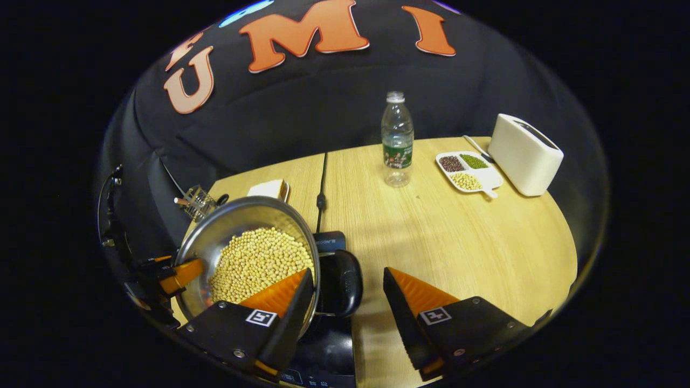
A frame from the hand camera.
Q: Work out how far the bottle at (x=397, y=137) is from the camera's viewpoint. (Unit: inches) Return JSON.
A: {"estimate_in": 9.9}
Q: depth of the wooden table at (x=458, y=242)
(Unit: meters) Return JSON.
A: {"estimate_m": 0.225}
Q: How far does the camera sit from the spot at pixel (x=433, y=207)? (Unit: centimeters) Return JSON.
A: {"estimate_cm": 28.6}
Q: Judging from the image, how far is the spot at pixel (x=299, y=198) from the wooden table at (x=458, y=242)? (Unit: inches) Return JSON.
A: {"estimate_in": 12.8}
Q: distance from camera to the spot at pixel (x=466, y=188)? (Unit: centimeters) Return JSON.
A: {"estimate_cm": 28.9}
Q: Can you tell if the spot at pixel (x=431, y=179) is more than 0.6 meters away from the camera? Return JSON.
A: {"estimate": false}
